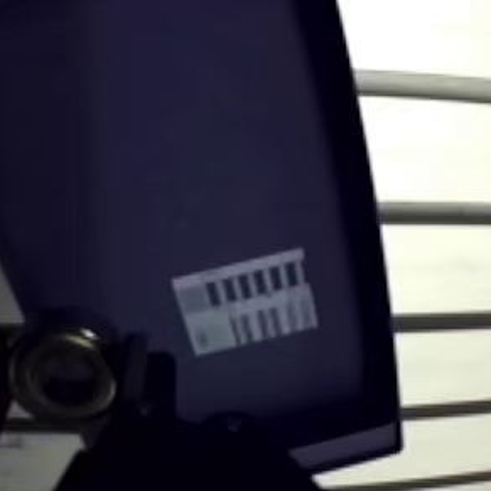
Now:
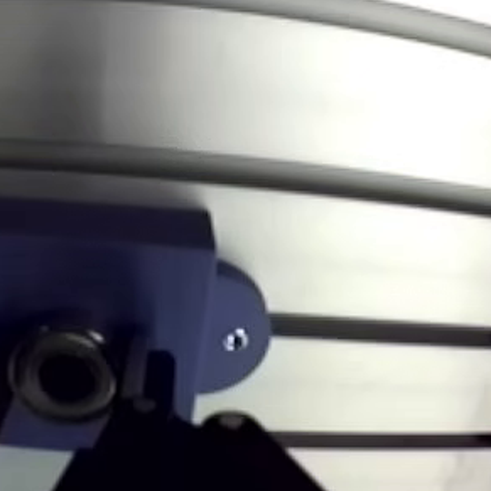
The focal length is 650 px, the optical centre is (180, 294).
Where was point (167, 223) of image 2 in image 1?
out of view
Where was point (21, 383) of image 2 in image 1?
moved
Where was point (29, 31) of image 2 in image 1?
out of view
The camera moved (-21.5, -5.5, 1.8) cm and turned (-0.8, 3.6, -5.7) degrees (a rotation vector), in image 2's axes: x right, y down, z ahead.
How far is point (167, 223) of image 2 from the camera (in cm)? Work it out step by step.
In image 1: out of view, so can't triangulate
Depth: about 17.5 cm
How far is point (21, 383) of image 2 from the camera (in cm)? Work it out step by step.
In image 1: it moved, so can't triangulate
Depth: about 17.3 cm
